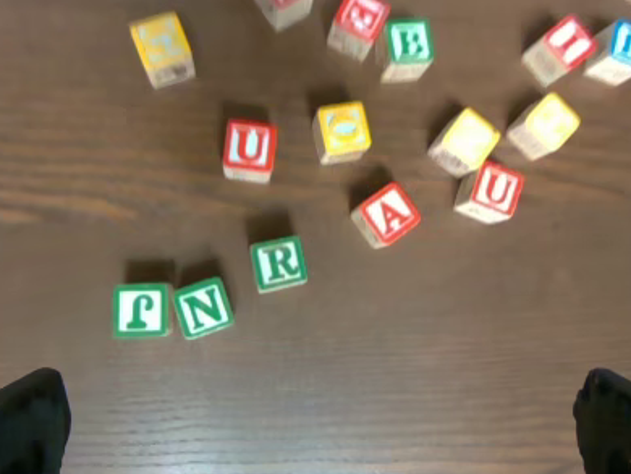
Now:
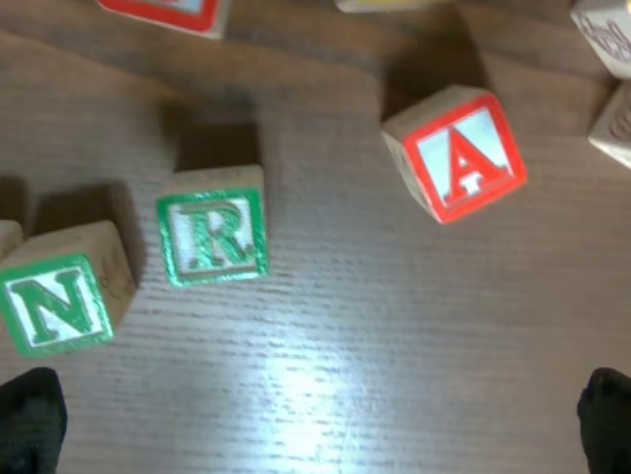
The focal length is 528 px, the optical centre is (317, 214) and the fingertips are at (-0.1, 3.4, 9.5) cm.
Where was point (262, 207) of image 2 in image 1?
[300, 246]
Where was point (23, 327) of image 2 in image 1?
[188, 322]
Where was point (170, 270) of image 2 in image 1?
[258, 284]
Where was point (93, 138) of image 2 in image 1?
[209, 236]
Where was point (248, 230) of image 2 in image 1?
[294, 259]
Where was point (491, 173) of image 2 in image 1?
[403, 218]
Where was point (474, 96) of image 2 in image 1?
[389, 185]
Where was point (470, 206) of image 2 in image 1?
[396, 236]
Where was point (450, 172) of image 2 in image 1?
[384, 220]
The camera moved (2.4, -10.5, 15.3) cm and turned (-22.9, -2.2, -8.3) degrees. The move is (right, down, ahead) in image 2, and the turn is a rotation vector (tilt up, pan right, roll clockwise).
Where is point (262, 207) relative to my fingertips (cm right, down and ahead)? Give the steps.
Match in image 1: (300, 246)
Lens distortion: small
Without the rotation = (300, 246) rotated by (22.9, 2.2, 8.3) degrees = (331, 27)
Parallax in y = 27 - 207 = -180 px
Pixels from centre = 27 - 214 = -187 px
Depth = (focal length * move down - pixels from centre * move ahead) / parallax = (528 * (-10.5) - (-187) * 15.3) / (-180) = (-5544 - (-2861.1)) / (-180) = -2682.9 / (-180) = 14.9 cm
Right of the camera = (x - centre x) * depth / focal length = (262 - 317) * 14.9 / 528 = -1.6 cm
Down from the camera = (y - centre y) * depth / focal length = (207 - 214) * 14.9 / 528 = -0.2 cm
Offset = (right, down, depth) - fingertips = (-1.6, -0.2, 14.9) - (-0.1, 3.4, 9.5) = (-1.5, -3.6, 5.4) cm
Between the fingers? no
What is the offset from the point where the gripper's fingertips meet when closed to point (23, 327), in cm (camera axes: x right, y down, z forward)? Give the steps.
Match in image 1: (188, 322)
Lens distortion: small
Without the rotation = (188, 322) rotated by (22.9, 2.2, 8.3) degrees = (210, 90)
Parallax in y = 90 - 327 = -237 px
Pixels from centre = 90 - 214 = -124 px
Depth = (focal length * move down - pixels from centre * move ahead) / parallax = (528 * (-10.5) - (-124) * 15.3) / (-237) = (-5544 - (-1897.2)) / (-237) = -3646.8 / (-237) = 15.4 cm
Right of the camera = (x - centre x) * depth / focal length = (23 - 317) * 15.4 / 528 = -8.6 cm
Down from the camera = (y - centre y) * depth / focal length = (327 - 214) * 15.4 / 528 = 3.3 cm
Offset = (right, down, depth) - fingertips = (-8.6, 3.3, 15.4) - (-0.1, 3.4, 9.5) = (-8.5, -0.1, 5.9) cm
Between the fingers? no
